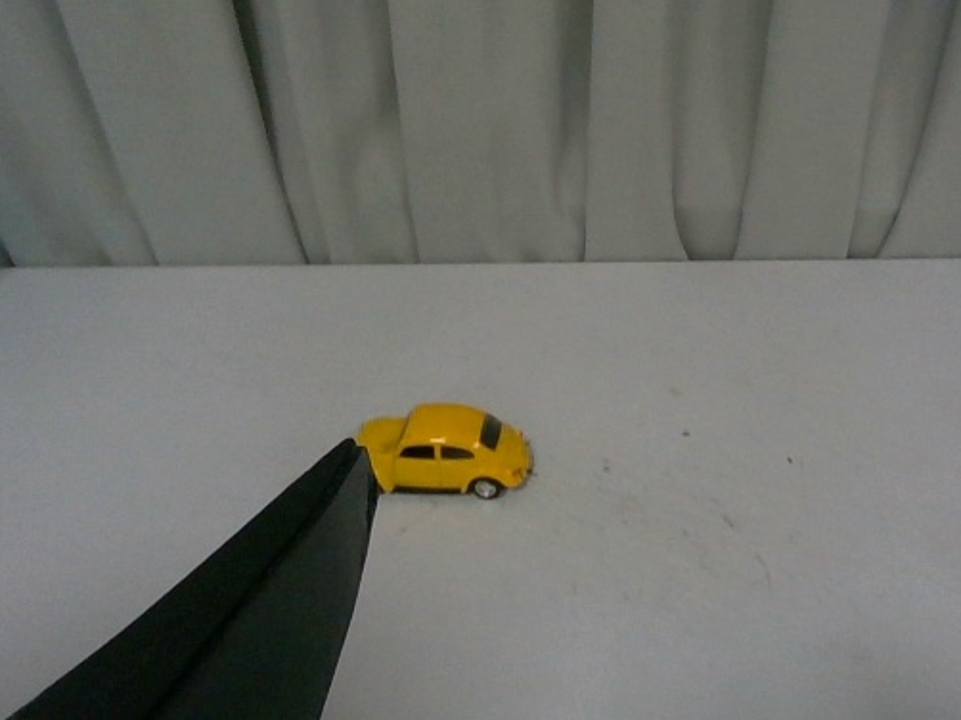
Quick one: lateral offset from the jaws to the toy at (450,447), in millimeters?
77 millimeters left
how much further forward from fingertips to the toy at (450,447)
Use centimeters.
about 21.7 centimeters
